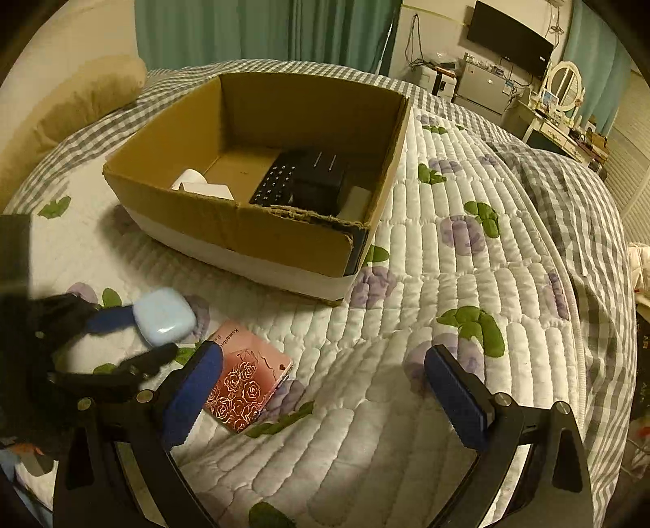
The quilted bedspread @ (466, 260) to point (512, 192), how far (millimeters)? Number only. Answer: 111
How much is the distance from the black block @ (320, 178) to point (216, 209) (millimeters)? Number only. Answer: 90
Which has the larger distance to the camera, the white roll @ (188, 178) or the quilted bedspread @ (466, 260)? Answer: white roll
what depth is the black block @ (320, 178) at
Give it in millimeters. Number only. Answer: 182
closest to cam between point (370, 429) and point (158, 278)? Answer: point (370, 429)
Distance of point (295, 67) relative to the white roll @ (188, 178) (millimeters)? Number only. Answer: 488
